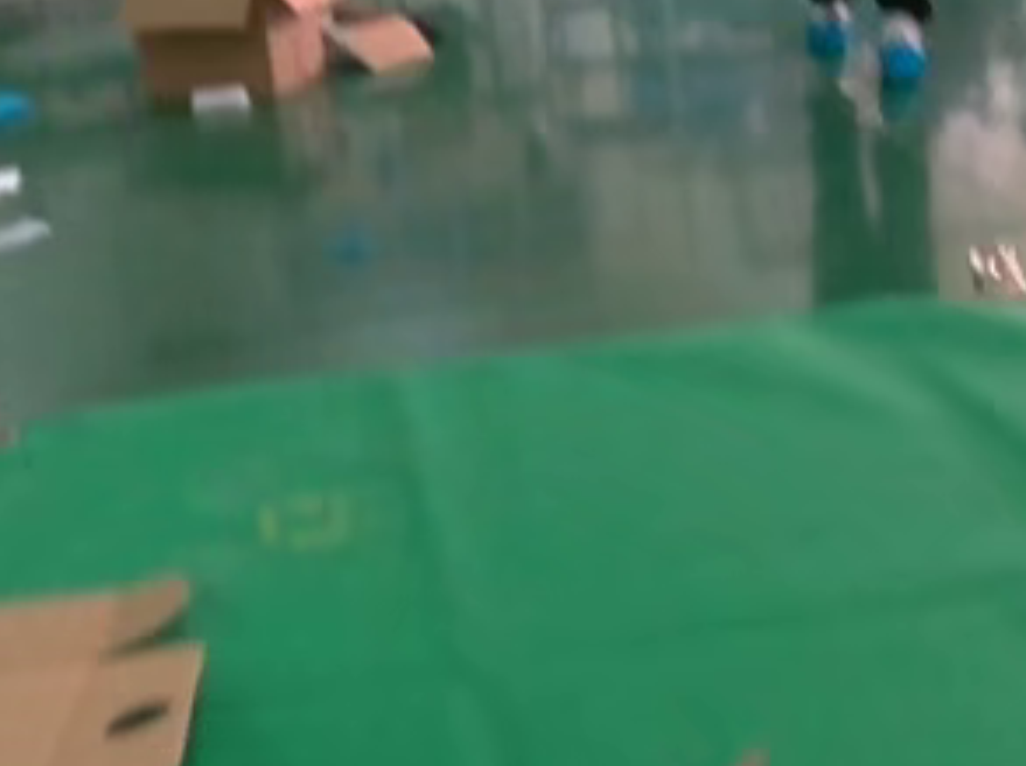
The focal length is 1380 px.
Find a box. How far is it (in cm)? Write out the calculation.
Location: (225, 29)
Edge pixels: (138, 48), (322, 23)
Apparent span = sqrt((322 - 138)^2 + (48 - 23)^2) = 186 px
True span ≈ 60.3 cm
Distance from the camera = focal length * true span / apparent span = 1380 * 60.3 / 186 = 447.4 cm
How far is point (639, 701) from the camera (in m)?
0.494
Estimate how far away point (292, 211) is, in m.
3.630
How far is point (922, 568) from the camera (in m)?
0.546
